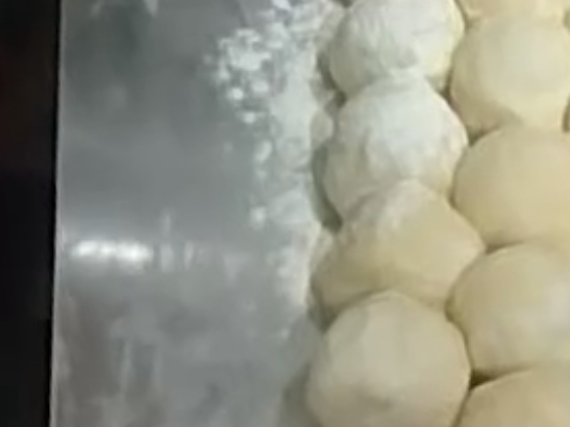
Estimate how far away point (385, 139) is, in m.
0.52
